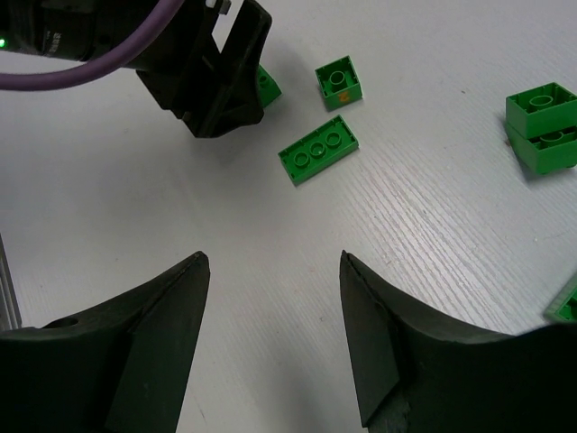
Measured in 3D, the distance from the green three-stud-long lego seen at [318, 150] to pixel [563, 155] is 17 centimeters.
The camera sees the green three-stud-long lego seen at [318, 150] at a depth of 31 centimeters.
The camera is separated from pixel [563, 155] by 23 centimeters.
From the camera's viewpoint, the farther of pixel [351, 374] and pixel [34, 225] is pixel [34, 225].
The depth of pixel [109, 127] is 41 centimeters.
